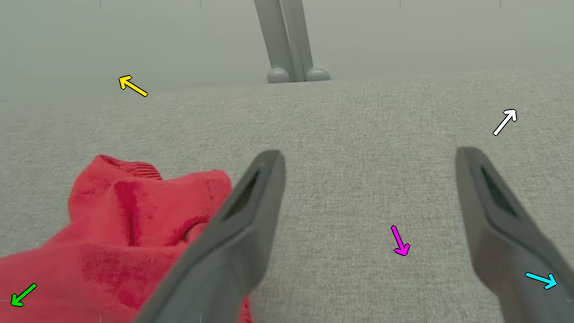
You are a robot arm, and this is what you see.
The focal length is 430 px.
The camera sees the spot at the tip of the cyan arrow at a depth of 7 cm.
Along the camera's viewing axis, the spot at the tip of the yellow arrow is 82 cm out.
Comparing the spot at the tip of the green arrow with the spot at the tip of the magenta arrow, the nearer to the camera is the spot at the tip of the green arrow.
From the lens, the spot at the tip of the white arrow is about 31 cm away.
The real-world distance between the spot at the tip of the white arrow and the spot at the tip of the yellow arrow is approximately 70 cm.
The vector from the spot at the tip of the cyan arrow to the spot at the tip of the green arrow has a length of 16 cm.
